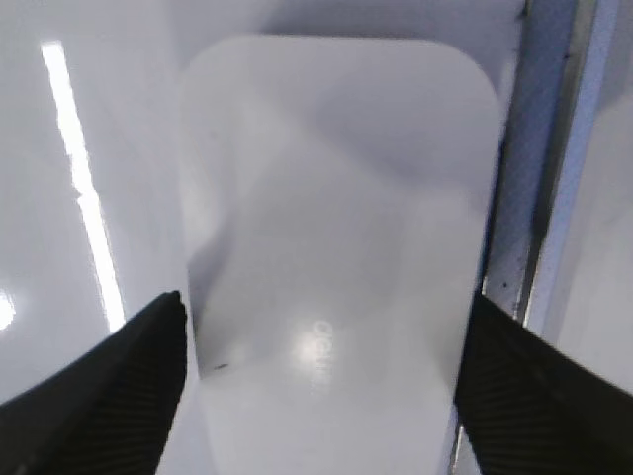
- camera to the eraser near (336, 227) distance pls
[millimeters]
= 98
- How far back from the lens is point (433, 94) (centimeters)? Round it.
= 9
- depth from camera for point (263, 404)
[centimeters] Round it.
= 11
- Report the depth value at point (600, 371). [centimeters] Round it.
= 16
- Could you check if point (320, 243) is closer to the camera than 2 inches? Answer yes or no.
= No
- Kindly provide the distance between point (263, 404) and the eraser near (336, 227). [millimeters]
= 48
